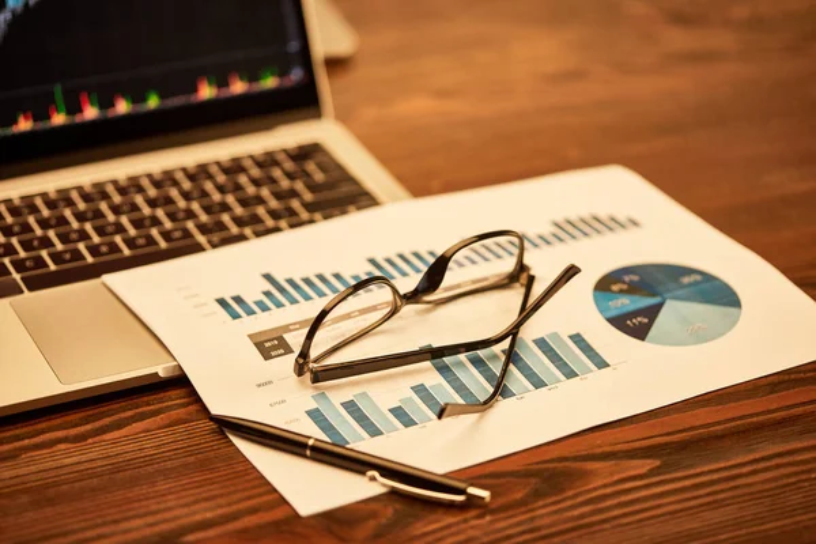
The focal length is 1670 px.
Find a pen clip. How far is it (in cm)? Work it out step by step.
Pixel: (416, 490)
Edges: (366, 476), (464, 502)
Size in the image = sqrt((464 - 366)^2 + (502 - 476)^2) = 101 px
Real size ≈ 4.3 cm
Depth = focal length * real size / size in the image = 1670 * 4.3 / 101 = 71.1 cm
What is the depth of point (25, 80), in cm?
93.7
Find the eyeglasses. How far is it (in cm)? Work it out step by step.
Pixel: (429, 295)
Edges: (295, 361), (573, 265)
Size in the image = sqrt((573 - 295)^2 + (361 - 265)^2) = 294 px
Real size ≈ 14.4 cm
Depth = focal length * real size / size in the image = 1670 * 14.4 / 294 = 81.8 cm
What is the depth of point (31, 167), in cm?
94.1
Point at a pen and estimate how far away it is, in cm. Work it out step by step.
Pixel: (359, 464)
Edges: (210, 418), (487, 502)
Size in the image = sqrt((487 - 210)^2 + (502 - 418)^2) = 289 px
Real size ≈ 12.5 cm
Depth = focal length * real size / size in the image = 1670 * 12.5 / 289 = 72.2 cm
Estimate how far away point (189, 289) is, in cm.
83.2
